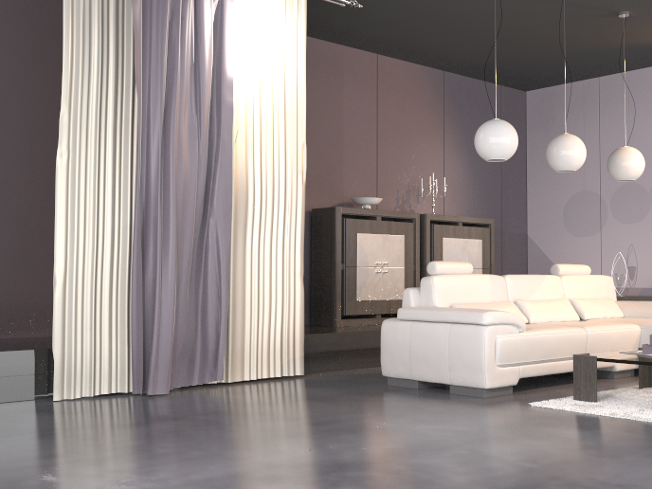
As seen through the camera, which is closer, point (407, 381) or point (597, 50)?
point (407, 381)

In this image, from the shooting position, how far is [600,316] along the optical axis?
674 cm

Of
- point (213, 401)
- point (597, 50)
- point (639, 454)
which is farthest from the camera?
point (597, 50)

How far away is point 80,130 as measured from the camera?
17.0 ft

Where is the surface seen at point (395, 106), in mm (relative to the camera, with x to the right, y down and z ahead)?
(718, -1420, 8596)

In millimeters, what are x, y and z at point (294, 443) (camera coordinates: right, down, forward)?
(-139, 880, 3747)

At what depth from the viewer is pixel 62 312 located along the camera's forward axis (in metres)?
5.09

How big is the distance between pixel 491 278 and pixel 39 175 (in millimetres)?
3397

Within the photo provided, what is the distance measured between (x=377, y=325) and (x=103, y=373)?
308 cm

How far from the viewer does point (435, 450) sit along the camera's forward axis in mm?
3560

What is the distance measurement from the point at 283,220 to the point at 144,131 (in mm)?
1273

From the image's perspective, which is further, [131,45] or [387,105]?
[387,105]

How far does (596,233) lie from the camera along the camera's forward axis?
924 centimetres

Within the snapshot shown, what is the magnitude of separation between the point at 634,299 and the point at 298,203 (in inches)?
160

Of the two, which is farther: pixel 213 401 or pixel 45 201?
pixel 45 201

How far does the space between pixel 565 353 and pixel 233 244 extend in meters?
2.39

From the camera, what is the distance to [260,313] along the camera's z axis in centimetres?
604

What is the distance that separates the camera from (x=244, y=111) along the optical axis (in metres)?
5.98

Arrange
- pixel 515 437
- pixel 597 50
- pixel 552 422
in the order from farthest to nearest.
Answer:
pixel 597 50 → pixel 552 422 → pixel 515 437

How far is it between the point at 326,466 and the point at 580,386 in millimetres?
2206

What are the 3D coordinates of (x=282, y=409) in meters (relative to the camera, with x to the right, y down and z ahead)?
(-0.24, 0.92, 4.69)

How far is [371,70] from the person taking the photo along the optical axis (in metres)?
8.39

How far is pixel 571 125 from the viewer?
31.2ft
